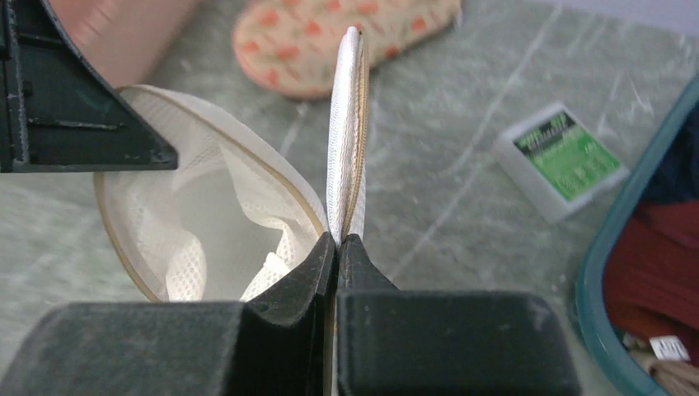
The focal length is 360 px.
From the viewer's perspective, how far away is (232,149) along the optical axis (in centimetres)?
22.0

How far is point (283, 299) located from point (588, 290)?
0.891 feet

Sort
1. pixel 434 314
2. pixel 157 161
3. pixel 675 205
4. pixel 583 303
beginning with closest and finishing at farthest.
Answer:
pixel 434 314 → pixel 157 161 → pixel 583 303 → pixel 675 205

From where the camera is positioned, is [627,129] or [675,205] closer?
[675,205]

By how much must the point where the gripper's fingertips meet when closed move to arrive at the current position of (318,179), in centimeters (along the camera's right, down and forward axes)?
(-3.6, -3.8, 25.2)

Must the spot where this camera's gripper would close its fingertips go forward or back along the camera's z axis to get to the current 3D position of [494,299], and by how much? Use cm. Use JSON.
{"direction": "back", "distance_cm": 11.6}

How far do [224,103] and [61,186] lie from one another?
0.206 metres

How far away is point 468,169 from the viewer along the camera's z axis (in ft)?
1.320

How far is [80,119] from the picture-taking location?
185mm

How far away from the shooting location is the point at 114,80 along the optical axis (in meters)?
0.404

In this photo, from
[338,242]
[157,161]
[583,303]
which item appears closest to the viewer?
[338,242]

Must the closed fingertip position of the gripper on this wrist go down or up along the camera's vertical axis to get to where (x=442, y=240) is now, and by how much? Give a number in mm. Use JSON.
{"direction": "down", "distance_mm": 27}

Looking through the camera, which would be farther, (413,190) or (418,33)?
(418,33)

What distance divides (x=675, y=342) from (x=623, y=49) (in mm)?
379

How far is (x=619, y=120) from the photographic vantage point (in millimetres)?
425

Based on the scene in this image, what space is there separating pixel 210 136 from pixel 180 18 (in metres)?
0.368

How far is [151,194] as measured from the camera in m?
0.231

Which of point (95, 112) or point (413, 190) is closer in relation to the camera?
point (95, 112)

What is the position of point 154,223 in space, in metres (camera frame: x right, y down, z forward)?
(-0.135, 0.018, 0.238)

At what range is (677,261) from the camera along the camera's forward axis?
292 millimetres

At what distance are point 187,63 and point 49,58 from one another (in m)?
0.329

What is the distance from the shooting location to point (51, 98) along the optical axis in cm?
17.4

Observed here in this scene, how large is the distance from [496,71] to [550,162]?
0.163m

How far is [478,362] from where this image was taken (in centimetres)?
3.0

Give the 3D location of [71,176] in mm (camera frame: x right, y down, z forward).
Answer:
(-329, -23, 409)

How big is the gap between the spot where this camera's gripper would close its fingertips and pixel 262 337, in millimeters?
109

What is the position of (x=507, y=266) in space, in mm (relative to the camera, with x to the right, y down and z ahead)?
(152, 71, 358)
